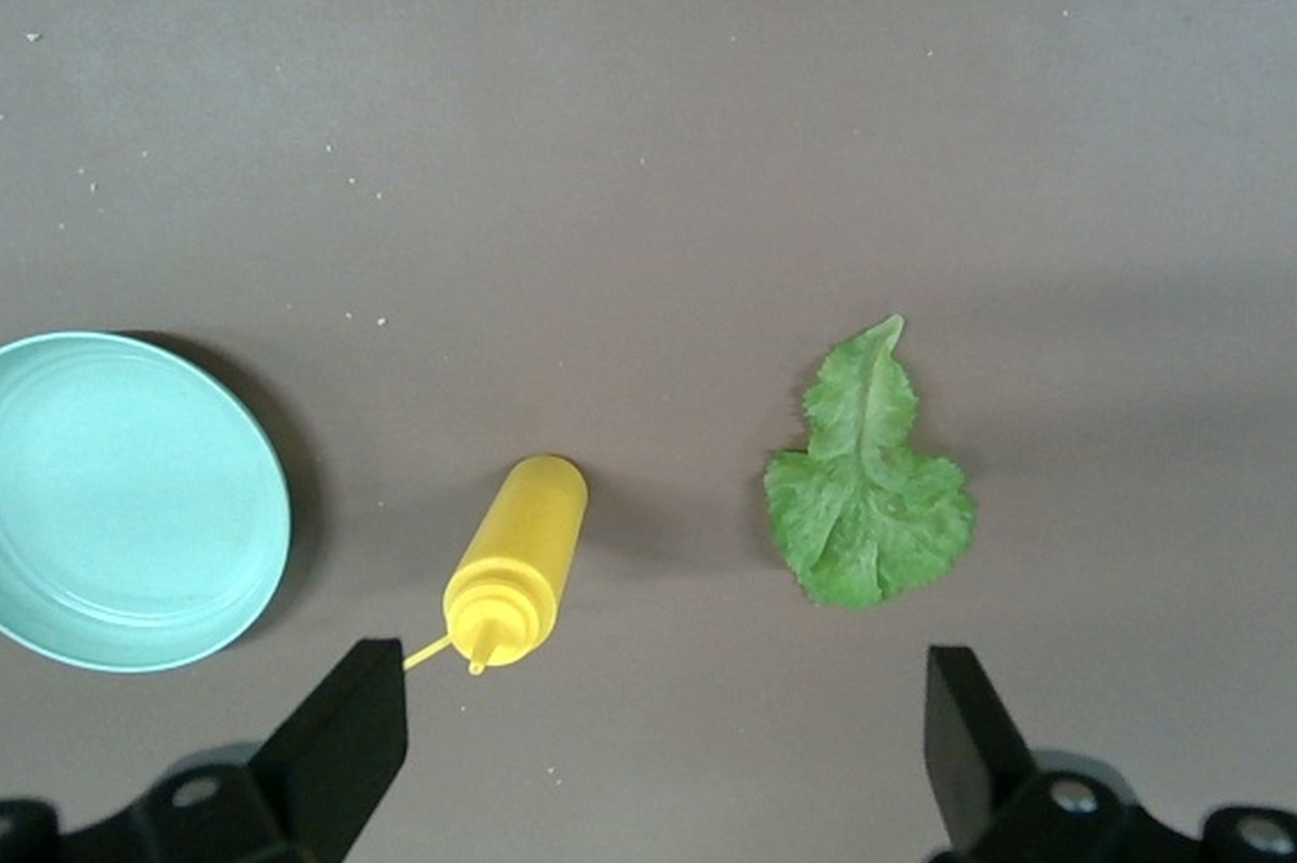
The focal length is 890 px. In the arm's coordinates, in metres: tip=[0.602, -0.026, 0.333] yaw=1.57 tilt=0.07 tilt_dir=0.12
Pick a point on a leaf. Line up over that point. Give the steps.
Leaf: at (873, 515)
Where the gripper would land: (702, 339)
Error right in the image ~ 0.095 m
Error up in the image ~ -0.101 m
Image right, in the arm's axes = (cos(yaw), sin(yaw)) = (cos(1.57), sin(1.57)) = (0.001, 1.000)
Image up, in the arm's axes = (-sin(yaw), cos(yaw)) = (-1.000, 0.001)
Move = error right * image right + error up * image up = 0.095 * (0.001, 1.000) + (-0.101) * (-1.000, 0.001) = (0.101, 0.095) m
New position = tip + move = (0.602, -0.026) + (0.101, 0.095) = (0.703, 0.069) m
Distance to move = sqrt(0.101**2 + 0.095**2) = 0.139 m
Lined up before the move (within 0.02 m)? 0.139 >= 0.02, so no
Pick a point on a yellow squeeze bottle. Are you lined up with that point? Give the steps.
Yellow squeeze bottle: at (501, 600)
Where the gripper would land: (702, 339)
Error right in the image ~ -0.081 m
Error up in the image ~ -0.079 m
Image right, in the arm's axes = (cos(yaw), sin(yaw)) = (cos(1.57), sin(1.57)) = (0.001, 1.000)
Image up, in the arm's axes = (-sin(yaw), cos(yaw)) = (-1.000, 0.001)
Move = error right * image right + error up * image up = -0.081 * (0.001, 1.000) + (-0.079) * (-1.000, 0.001) = (0.079, -0.081) m
New position = tip + move = (0.602, -0.026) + (0.079, -0.081) = (0.681, -0.107) m
Distance to move = sqrt(0.079**2 + (-0.081)**2) = 0.113 m
Lined up (within 0.02 m)? 0.113 >= 0.02, so no
